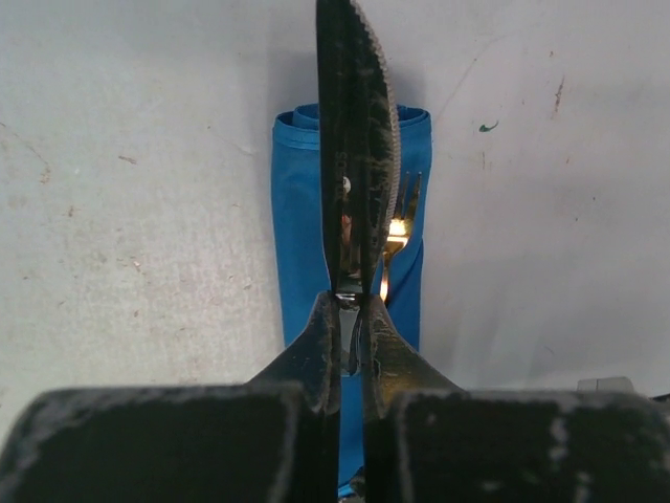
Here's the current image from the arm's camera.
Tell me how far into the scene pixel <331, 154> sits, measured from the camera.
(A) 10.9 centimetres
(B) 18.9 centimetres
A
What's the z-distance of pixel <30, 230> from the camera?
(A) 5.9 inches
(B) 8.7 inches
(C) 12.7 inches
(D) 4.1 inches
B
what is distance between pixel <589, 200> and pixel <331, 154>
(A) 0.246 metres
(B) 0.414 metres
A
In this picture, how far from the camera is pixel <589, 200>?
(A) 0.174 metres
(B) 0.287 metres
B
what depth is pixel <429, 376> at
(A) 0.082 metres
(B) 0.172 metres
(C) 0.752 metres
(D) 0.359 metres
A
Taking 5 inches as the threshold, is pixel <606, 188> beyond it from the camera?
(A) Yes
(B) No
A
